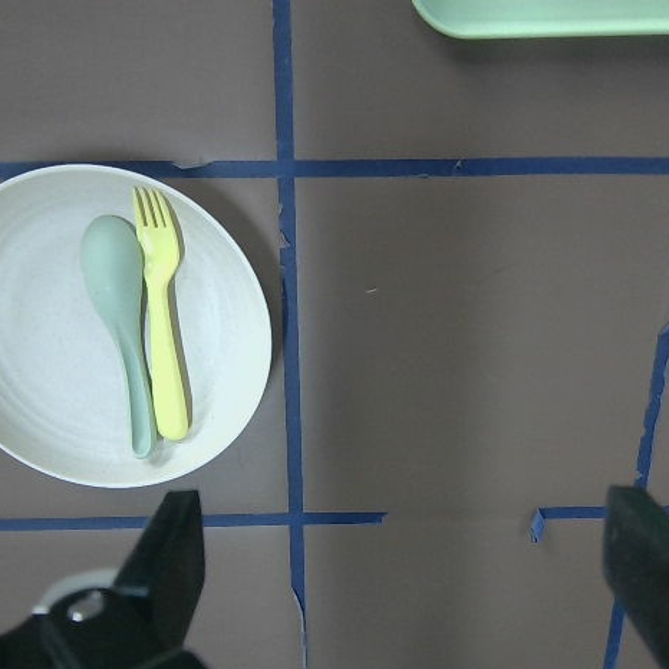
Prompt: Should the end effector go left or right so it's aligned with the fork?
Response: left

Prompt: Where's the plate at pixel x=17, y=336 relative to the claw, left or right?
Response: left

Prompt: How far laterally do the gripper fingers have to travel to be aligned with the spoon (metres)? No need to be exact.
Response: left: 0.16m

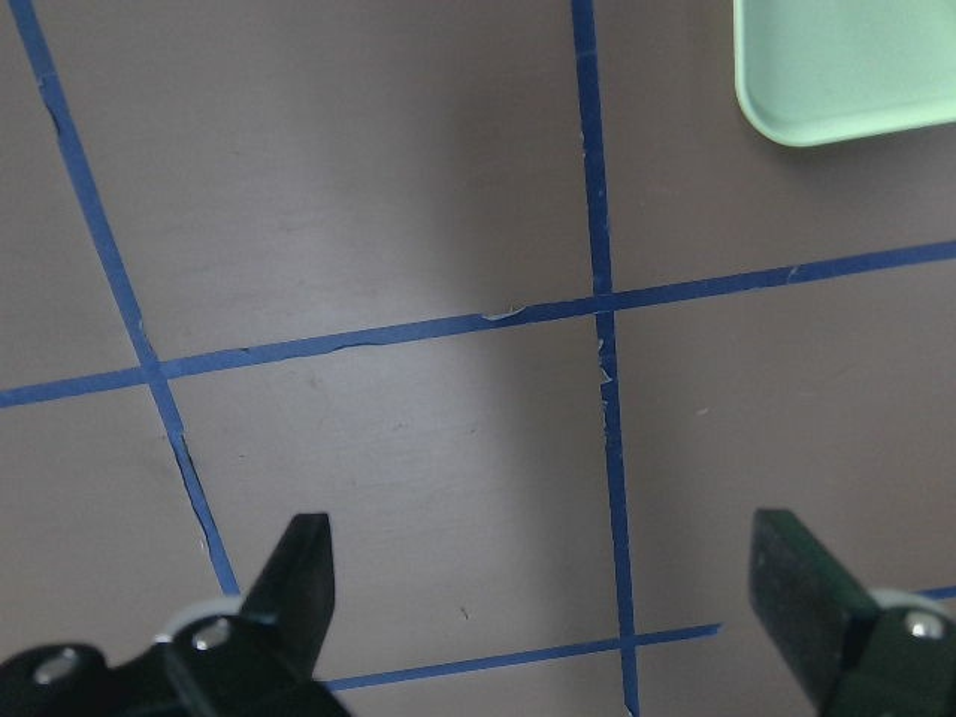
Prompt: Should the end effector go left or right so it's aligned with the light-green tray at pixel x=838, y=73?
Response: right

